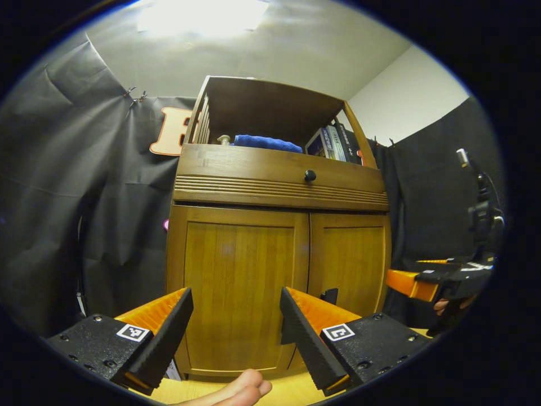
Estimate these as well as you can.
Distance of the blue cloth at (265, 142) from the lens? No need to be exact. Depth: 42 cm.
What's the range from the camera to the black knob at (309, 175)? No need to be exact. Its depth is about 37 cm.
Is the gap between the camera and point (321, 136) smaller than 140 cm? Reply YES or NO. YES
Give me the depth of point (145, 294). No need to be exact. Approximately 50 cm.
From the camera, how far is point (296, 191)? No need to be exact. It's about 37 cm away.
